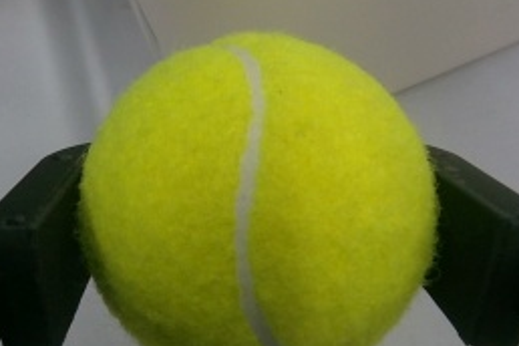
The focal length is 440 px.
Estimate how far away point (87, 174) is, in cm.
8.1
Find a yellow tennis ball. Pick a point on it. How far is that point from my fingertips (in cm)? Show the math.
Where the fingertips would meet: at (249, 206), depth ≈ 11.2 cm
Yellow tennis ball: at (258, 206), depth ≈ 6.5 cm
Ahead = object depth - fingertip depth = 6.5 - 11.2 = -4.7 cm
Right of the fingertips ≈ -0.2 cm
Down from the fingertips ≈ -0.3 cm
Total distance = √(ahead² + right² + down²) = √((-4.7)² + (-0.2)² + (-0.3)²) = 4.7 cm
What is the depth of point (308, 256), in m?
0.066
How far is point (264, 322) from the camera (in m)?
0.068
